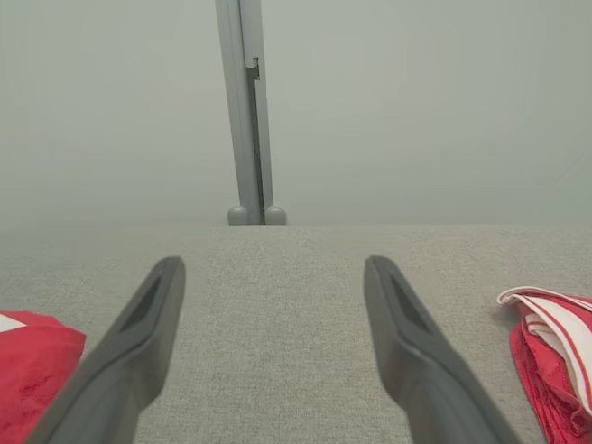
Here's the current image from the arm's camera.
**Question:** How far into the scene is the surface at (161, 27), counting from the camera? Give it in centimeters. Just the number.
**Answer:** 70.8

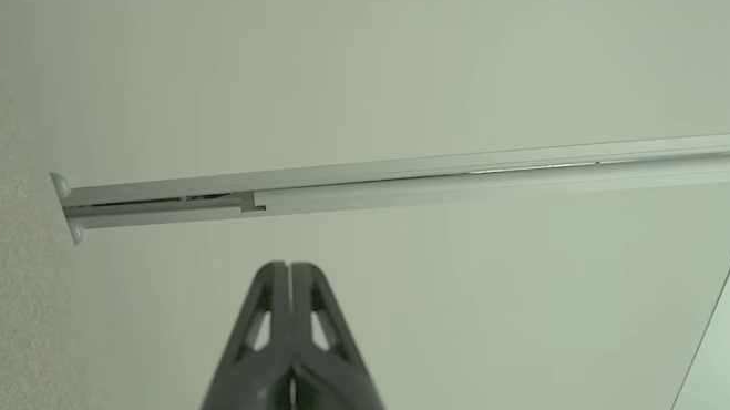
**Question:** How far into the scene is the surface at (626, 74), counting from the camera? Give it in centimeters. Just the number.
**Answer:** 76.9

